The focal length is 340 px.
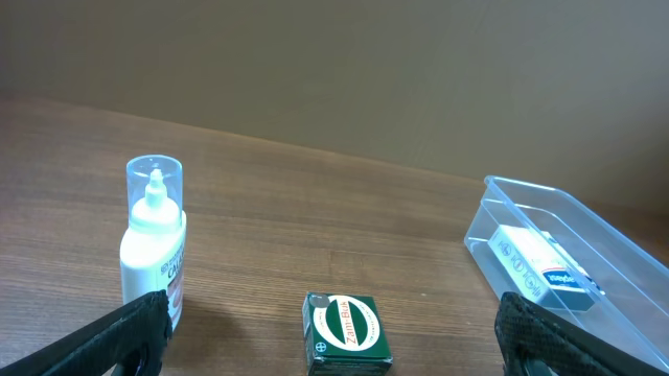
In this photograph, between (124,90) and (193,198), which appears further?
(124,90)

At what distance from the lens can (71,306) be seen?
0.839 feet

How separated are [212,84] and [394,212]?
35.6 centimetres

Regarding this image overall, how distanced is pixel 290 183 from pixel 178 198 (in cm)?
28.7

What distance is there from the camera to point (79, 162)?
416 millimetres

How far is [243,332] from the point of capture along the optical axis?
273mm

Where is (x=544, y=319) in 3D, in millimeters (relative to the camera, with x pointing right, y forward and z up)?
(47, 76, -29)

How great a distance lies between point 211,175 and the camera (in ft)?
1.52

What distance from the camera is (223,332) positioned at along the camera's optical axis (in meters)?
0.27

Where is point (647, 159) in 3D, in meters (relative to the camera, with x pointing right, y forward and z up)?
(0.647, 0.697, 0.062)

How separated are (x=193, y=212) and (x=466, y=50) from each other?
484 mm

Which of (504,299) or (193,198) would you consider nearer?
(504,299)

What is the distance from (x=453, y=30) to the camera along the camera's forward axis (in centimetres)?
53.6

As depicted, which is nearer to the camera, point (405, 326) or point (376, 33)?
point (405, 326)

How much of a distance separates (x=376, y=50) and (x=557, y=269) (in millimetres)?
399

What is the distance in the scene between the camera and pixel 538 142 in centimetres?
65.5

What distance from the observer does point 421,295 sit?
14.29 inches

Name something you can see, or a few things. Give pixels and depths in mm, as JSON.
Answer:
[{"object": "plain tan wall", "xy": [365, 63], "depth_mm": 552}]
